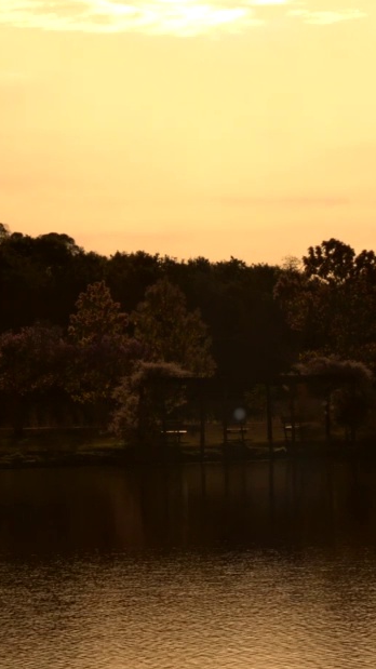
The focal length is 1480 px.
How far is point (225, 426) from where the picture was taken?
190 ft

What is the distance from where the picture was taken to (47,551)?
30.2 m

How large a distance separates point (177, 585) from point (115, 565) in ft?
10.5

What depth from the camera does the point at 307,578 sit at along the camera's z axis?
25.2 meters

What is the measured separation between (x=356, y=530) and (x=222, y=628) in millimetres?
12399

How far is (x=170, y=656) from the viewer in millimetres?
18760

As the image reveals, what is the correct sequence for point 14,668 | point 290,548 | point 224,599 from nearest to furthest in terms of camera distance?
point 14,668, point 224,599, point 290,548

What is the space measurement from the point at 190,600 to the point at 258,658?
15.7ft

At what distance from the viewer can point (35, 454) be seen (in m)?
57.3

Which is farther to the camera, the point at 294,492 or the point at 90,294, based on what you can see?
the point at 90,294

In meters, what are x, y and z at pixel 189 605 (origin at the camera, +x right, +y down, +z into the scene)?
(0.03, 4.07, 22.60)

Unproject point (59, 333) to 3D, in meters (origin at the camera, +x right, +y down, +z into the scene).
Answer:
(-6.04, -0.06, 70.18)

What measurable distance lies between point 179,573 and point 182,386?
3414 centimetres

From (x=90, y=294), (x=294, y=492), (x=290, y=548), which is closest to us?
(x=290, y=548)

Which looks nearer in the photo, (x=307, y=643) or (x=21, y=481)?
(x=307, y=643)

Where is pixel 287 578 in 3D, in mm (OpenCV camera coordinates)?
(1686, 4101, 25199)

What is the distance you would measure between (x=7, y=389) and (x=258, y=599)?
4448cm

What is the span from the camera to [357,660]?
18.1m

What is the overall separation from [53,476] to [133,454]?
612 centimetres

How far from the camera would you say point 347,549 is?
95.2ft

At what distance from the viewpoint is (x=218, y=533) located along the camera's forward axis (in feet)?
107

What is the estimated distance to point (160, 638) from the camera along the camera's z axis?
20.0 meters

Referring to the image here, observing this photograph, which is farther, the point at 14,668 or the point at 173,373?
the point at 173,373
